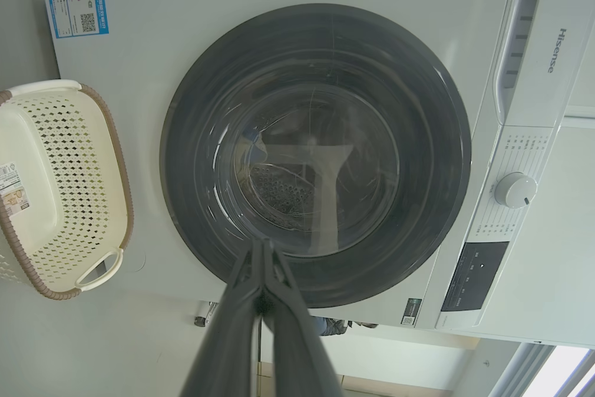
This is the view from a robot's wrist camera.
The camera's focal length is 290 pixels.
the dark control panel located at column 474, row 276 real width ... 66 millimeters
the white dial located at column 515, row 190 real width ... 52 millimeters
the dark control panel located at column 474, row 276 distance from lens ... 464 millimeters
